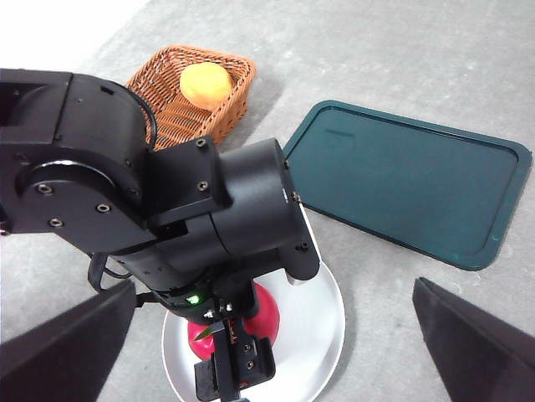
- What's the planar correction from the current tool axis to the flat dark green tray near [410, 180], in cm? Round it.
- Right by 15 centimeters; down by 6 centimeters.
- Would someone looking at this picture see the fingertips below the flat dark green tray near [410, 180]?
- Yes.
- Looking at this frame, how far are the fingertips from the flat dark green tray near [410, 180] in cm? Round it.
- About 34 centimeters.
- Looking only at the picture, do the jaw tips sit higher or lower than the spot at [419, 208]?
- Lower.
